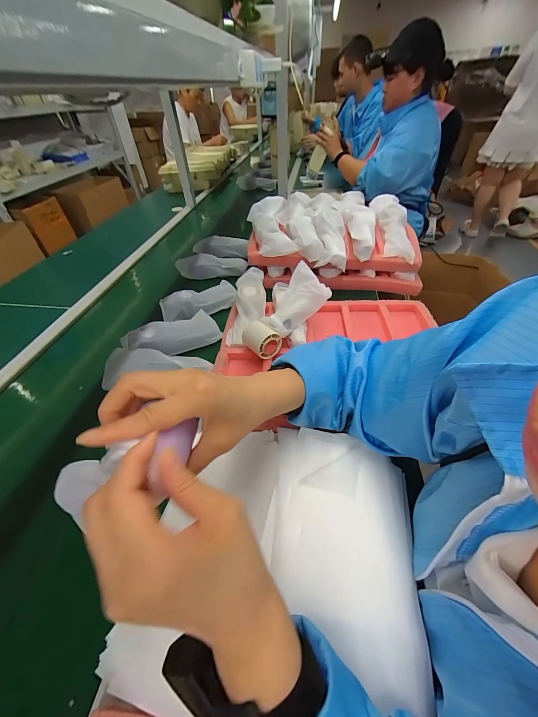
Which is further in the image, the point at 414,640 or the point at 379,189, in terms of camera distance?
the point at 379,189

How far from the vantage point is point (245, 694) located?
0.484 ft

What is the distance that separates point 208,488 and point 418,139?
53.49 inches

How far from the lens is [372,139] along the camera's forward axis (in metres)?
1.185

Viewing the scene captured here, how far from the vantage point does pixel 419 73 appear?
916 millimetres

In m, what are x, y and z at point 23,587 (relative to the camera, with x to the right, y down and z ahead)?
(-0.309, 0.288, 0.338)

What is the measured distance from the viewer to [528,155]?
1719mm

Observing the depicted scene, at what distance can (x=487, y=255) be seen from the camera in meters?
2.157

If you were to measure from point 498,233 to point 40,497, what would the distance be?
2.819m

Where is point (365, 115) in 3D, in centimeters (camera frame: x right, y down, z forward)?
(54.2, -136.0, 150.4)

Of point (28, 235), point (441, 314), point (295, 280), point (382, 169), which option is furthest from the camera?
point (28, 235)

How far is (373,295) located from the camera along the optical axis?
27.46 inches

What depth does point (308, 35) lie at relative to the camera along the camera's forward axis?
3.275ft

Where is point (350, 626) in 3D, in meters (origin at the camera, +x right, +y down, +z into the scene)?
(0.073, 0.242, 0.243)

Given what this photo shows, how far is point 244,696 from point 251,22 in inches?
39.18

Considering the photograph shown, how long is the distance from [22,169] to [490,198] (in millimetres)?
3484

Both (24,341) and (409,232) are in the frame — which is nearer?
(409,232)

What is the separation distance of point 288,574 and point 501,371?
257 mm

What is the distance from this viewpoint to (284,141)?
46.69 inches

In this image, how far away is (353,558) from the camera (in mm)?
273

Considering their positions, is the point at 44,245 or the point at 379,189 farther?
the point at 44,245

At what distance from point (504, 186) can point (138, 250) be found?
2.660 meters

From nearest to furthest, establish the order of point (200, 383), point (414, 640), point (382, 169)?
point (200, 383) → point (414, 640) → point (382, 169)
